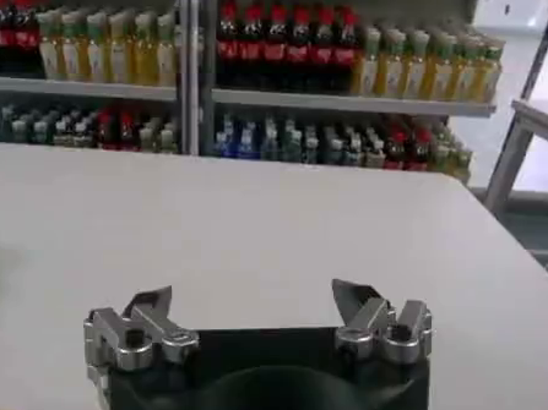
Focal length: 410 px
point (x=517, y=115) depth from viewpoint: 1.17 m
point (x=400, y=153) depth: 1.37 m
farther from lens, point (x=517, y=301) or point (x=83, y=78): Point (x=83, y=78)
deeper object, point (x=92, y=54) vs point (x=207, y=311): Point (x=92, y=54)
